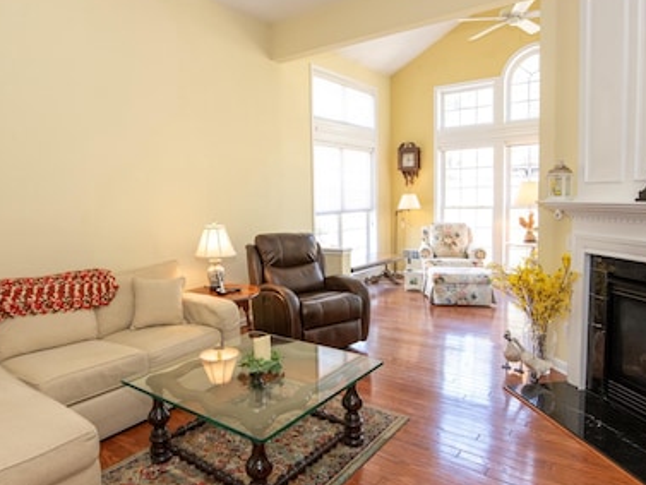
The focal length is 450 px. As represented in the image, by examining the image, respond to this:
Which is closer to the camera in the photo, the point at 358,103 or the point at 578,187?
the point at 578,187

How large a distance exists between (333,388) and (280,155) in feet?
10.9

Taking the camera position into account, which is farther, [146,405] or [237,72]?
[237,72]

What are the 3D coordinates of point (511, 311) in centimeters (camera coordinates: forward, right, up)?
(523, 205, -75)

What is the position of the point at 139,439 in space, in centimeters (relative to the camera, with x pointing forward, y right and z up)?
(249, -105, -111)

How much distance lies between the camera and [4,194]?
271cm

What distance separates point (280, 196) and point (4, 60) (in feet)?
9.51

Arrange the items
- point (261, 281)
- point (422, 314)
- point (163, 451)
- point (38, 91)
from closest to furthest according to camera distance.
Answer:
1. point (163, 451)
2. point (38, 91)
3. point (261, 281)
4. point (422, 314)

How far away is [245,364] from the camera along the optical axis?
2.37 metres

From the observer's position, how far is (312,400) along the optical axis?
209cm

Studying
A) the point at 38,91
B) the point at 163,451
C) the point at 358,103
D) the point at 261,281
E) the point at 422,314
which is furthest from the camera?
the point at 358,103

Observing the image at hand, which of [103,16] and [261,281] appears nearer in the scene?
[103,16]

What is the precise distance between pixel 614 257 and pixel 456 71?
458cm

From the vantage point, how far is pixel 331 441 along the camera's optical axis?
2371 mm

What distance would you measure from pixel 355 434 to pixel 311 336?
115cm

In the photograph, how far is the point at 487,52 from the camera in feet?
21.1

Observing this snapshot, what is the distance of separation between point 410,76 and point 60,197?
563 centimetres

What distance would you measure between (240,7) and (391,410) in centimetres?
382

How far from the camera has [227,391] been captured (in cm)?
221

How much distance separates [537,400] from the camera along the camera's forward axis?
3.01 metres

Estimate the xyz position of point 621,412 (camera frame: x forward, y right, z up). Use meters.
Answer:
(2.87, 1.75, -1.00)

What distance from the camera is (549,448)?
8.25ft

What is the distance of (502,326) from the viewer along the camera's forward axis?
15.4 feet
